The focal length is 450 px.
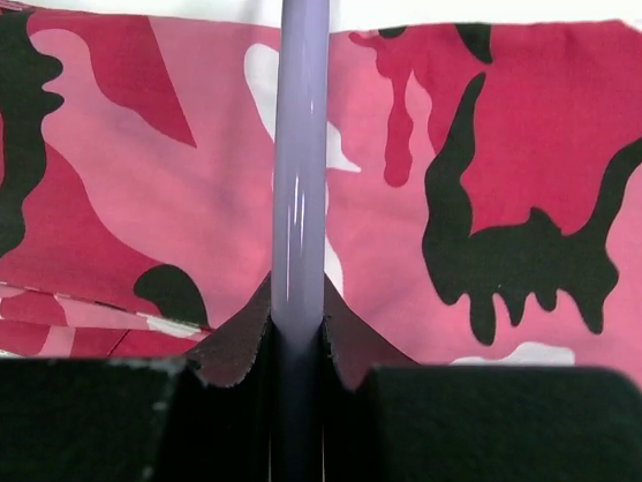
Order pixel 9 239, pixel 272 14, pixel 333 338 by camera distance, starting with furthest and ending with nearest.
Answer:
pixel 272 14 → pixel 9 239 → pixel 333 338

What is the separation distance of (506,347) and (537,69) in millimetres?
149

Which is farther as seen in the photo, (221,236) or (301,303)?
(221,236)

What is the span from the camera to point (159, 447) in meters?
0.034

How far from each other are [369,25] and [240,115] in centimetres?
12.4

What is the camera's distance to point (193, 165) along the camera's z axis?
232mm

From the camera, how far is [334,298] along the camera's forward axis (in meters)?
0.123

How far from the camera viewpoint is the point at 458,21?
304 mm

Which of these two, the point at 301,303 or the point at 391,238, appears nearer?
the point at 301,303

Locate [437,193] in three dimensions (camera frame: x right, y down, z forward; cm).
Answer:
(5.9, -2.4, 23.1)

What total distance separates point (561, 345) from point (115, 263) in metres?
0.214

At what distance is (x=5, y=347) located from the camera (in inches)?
8.48

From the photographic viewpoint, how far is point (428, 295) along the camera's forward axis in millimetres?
216

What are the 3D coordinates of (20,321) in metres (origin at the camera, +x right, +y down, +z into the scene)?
(-0.145, 0.039, 0.211)

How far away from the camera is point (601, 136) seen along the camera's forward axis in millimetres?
239

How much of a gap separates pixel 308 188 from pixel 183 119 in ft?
0.555

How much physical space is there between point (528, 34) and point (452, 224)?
11.5cm

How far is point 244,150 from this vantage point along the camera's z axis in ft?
0.775

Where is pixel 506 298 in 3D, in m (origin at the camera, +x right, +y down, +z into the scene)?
(0.090, 0.028, 0.223)

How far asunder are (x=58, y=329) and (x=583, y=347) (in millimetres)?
249

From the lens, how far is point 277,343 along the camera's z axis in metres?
0.099

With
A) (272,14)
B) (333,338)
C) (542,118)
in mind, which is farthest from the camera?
(272,14)
